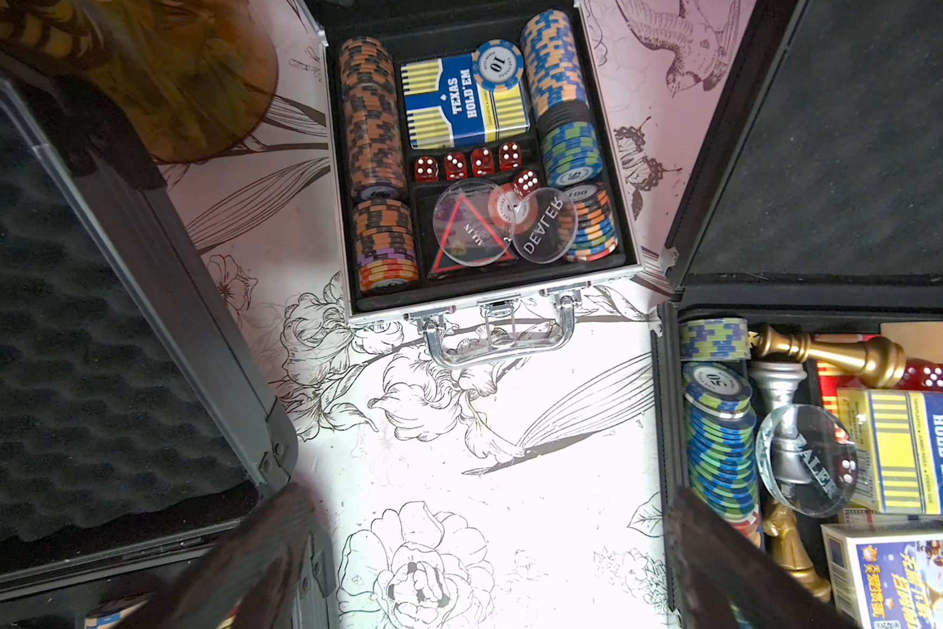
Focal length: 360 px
Q1. Along the line the hand is pointing, how far ahead of the fingertips does the handle lie?
A1. approx. 15.2 centimeters

Q2. Side offset from my fingertips to the handle?
A2. right by 2.3 centimeters

